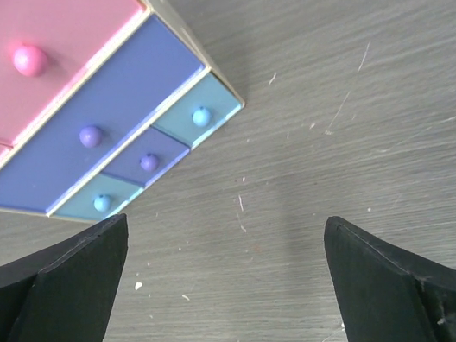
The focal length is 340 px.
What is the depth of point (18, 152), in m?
0.272
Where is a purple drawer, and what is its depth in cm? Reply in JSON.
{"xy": [154, 152], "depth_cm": 36.0}
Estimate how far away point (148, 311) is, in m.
0.368
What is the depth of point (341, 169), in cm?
30.8
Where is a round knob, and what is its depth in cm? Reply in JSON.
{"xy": [29, 58], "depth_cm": 21.3}
